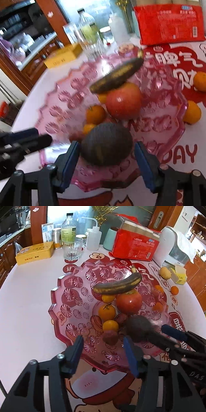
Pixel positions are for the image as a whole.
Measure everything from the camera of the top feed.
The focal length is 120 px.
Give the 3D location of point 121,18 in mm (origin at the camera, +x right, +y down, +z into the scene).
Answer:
(69, -334, 378)

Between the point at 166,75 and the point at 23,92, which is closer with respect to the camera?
the point at 166,75

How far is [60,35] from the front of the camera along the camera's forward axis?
563 mm

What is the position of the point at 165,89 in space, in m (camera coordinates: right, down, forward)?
(0.101, -0.024, 0.175)

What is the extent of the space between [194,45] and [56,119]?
49.9 cm

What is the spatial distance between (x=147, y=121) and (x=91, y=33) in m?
0.435

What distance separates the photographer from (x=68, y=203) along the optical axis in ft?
0.506

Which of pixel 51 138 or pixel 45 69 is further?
pixel 45 69

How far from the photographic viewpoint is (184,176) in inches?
2.24

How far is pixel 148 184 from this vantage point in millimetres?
63

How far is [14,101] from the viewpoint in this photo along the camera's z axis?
115.7 cm

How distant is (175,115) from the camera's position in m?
0.129

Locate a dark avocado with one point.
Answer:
[106, 145]

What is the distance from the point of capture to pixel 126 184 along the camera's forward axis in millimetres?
98

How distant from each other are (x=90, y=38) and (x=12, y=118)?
1.195m

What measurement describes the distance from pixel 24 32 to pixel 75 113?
2.169m

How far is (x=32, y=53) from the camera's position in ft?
3.892

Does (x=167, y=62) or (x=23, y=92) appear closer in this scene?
(x=167, y=62)
